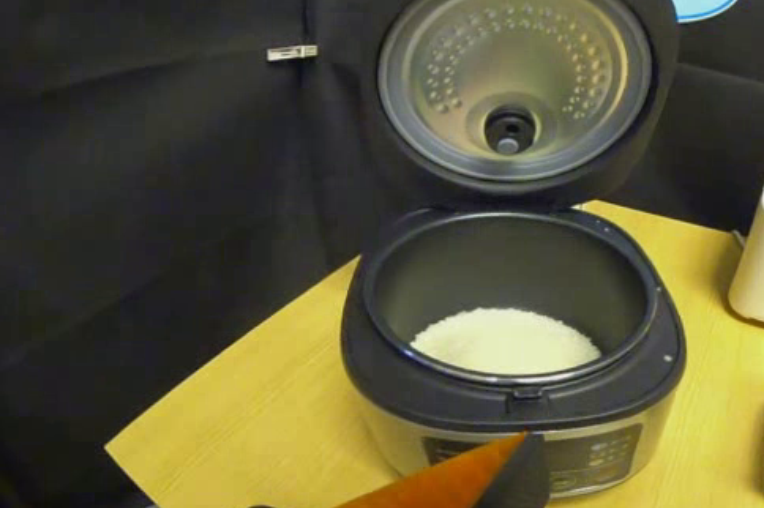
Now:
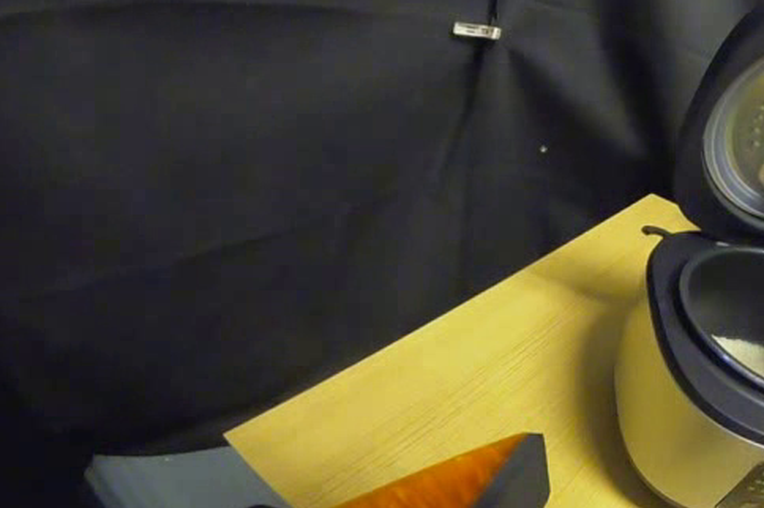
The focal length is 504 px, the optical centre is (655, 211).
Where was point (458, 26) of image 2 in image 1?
[272, 52]
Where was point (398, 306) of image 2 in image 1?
hidden
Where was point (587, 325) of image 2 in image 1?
hidden
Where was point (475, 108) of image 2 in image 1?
[308, 125]
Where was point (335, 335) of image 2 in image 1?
hidden
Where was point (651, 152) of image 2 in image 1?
hidden
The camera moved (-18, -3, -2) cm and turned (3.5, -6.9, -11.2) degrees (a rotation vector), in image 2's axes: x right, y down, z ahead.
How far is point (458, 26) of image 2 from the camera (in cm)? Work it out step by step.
Match in image 1: (272, 52)
Lens distortion: too large to triangulate
Depth ≈ 77.4 cm
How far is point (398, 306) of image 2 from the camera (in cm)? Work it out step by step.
Match in image 1: hidden, so can't triangulate
Depth ≈ 92.1 cm
